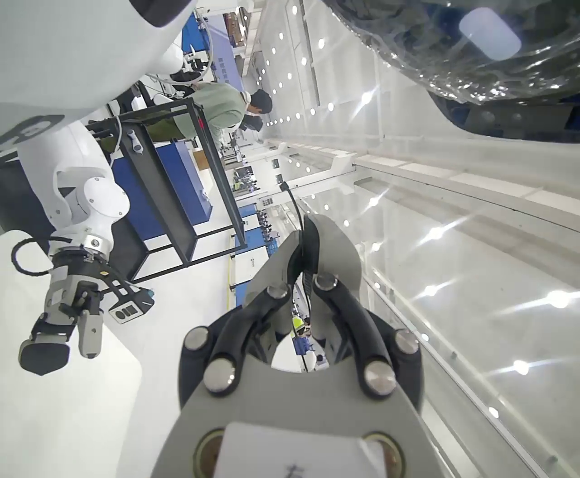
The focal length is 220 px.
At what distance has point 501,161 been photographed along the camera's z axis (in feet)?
8.461

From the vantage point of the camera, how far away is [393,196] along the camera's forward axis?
421.9 cm

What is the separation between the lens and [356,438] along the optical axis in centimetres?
4.5

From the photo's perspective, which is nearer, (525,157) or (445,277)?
(525,157)

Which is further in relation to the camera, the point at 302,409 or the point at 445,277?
the point at 445,277

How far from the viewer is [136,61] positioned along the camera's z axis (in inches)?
4.13

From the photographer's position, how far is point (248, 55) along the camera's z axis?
21.117 ft

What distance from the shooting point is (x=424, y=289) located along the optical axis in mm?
4203

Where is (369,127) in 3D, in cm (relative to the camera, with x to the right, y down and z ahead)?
(148.2, -211.5, 434.5)

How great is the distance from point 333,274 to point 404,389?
4.5cm

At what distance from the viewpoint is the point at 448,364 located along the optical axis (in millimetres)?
3944

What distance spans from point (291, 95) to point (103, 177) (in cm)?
746.6

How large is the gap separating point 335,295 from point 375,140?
490.1cm

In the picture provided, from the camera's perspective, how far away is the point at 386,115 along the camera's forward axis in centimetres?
381.4

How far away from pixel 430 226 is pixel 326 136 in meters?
3.609

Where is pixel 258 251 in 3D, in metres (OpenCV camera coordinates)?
(-1.061, 0.584, 6.283)

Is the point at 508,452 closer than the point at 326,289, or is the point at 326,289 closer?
the point at 326,289
